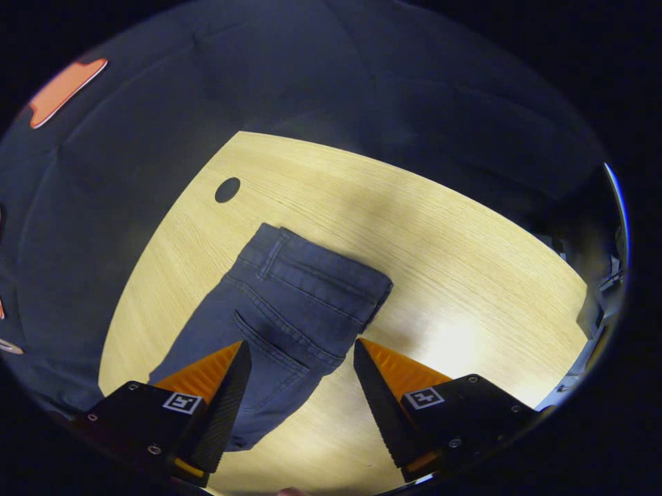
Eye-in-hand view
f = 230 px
Comparing point (349, 318) and point (186, 227), the smaller distance from the camera belongs to point (349, 318).
Point (184, 272) appears at a camera distance of 27 cm.
Checking point (428, 359) against point (386, 213), the one with less depth is point (428, 359).
The extra depth of point (317, 172) over point (381, 404) is 20 cm.
Measured in 3D, the distance from point (428, 359) to point (184, 272) is 34 cm.
